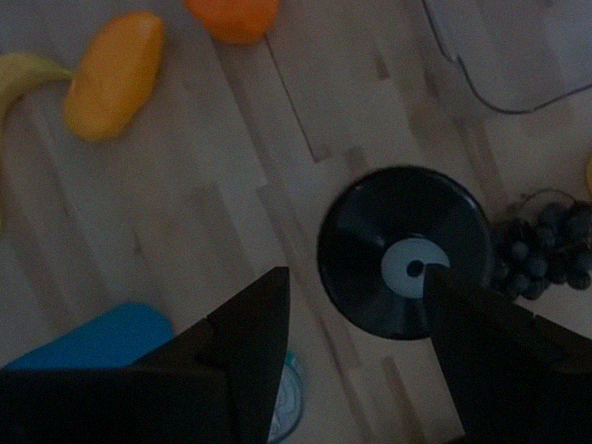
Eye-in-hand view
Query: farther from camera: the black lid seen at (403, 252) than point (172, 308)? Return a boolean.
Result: False
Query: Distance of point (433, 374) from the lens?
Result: 0.354 m
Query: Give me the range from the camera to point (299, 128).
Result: 0.349 m
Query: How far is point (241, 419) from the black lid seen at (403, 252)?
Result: 0.077 m
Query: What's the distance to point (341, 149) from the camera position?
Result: 0.347 m
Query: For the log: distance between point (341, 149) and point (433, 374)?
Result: 0.218 m
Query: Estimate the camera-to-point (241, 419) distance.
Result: 0.066 m
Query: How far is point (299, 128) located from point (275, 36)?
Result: 0.081 m
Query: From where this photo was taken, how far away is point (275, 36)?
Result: 0.345 m
